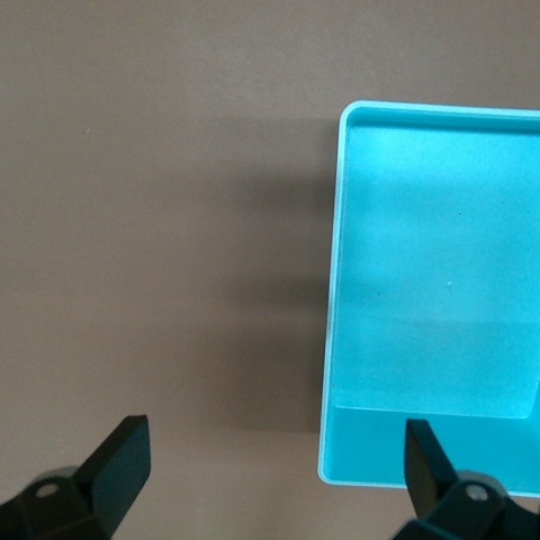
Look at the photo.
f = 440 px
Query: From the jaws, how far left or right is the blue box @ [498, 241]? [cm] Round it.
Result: Right: 19 centimeters.
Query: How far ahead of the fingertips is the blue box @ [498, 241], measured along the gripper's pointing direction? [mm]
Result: 253 millimeters.
